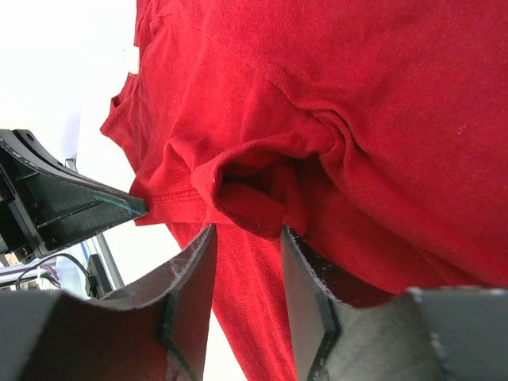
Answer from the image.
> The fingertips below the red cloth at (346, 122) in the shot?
Yes.
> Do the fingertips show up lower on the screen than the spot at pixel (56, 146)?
Yes.
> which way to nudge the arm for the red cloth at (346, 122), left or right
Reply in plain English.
To center on the red cloth at (346, 122), the arm must translate right.
